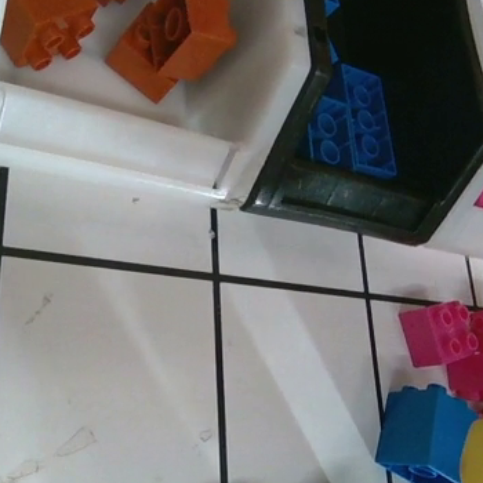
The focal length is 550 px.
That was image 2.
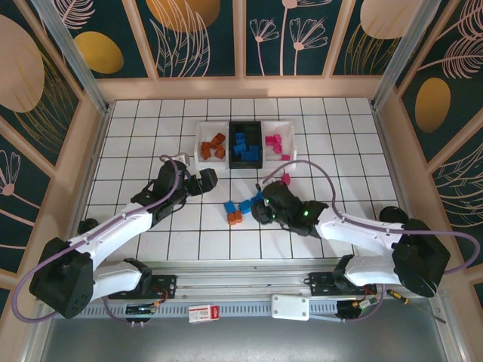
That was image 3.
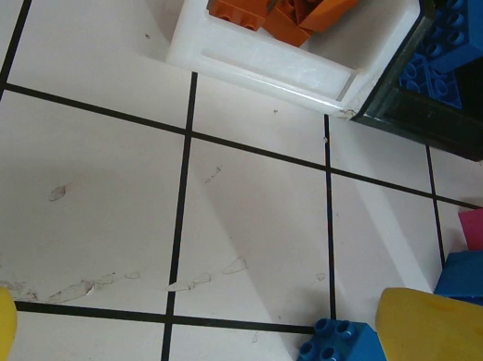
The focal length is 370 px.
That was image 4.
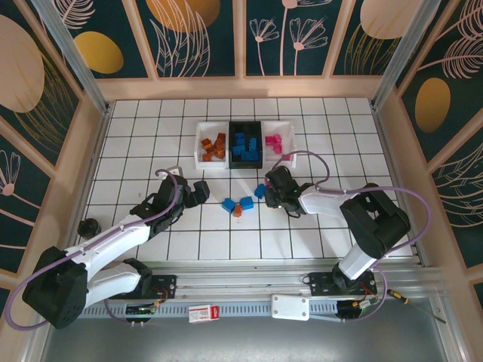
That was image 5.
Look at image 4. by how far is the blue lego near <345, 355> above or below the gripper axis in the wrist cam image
83mm down.
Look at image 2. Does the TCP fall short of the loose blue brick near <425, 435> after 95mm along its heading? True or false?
True.
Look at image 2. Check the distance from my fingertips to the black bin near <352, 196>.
Around 193mm to the black bin near <352, 196>.
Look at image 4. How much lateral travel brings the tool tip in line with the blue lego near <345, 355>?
72mm right, approximately.
